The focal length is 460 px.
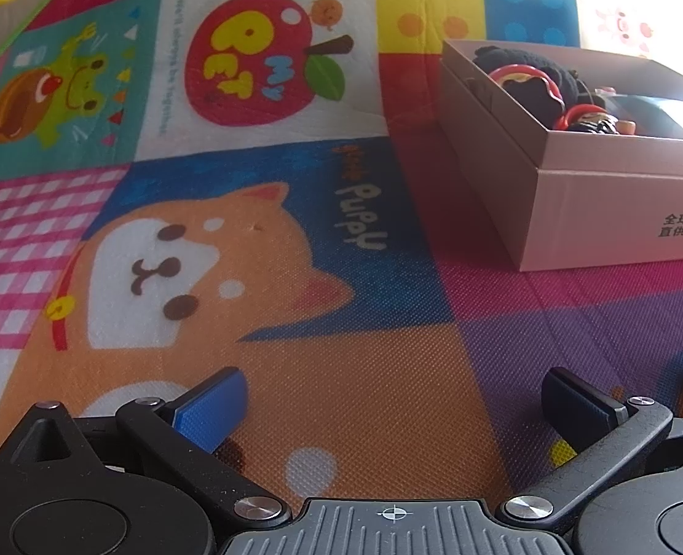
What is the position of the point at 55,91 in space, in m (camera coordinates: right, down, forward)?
(-0.279, -0.171, 0.352)

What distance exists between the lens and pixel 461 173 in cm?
27.6

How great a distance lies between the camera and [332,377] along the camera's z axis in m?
0.163

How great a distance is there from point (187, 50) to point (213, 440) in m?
0.354

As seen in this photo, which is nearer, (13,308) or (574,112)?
(13,308)

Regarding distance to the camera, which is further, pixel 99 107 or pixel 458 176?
pixel 99 107

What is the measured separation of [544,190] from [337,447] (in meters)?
0.126

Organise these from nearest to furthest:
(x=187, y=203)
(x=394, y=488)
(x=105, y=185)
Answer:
(x=394, y=488) < (x=187, y=203) < (x=105, y=185)

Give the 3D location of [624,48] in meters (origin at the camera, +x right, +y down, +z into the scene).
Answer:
(0.279, -0.232, 0.356)

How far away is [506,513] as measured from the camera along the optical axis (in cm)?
6.1

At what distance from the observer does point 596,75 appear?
314 mm

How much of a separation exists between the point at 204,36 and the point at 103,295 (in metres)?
0.263

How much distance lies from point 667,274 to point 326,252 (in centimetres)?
17.3

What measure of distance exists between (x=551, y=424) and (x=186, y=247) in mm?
190

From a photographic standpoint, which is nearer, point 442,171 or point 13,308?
point 13,308

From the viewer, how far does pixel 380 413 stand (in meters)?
0.150

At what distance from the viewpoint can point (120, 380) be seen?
0.543 feet

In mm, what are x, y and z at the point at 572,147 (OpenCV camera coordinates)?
(90, -51, 159)

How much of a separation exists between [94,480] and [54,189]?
320 millimetres

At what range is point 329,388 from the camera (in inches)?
6.27

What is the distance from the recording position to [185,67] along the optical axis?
354 mm

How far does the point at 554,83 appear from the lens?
0.244 metres

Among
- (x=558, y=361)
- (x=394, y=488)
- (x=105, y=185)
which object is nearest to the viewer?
(x=394, y=488)
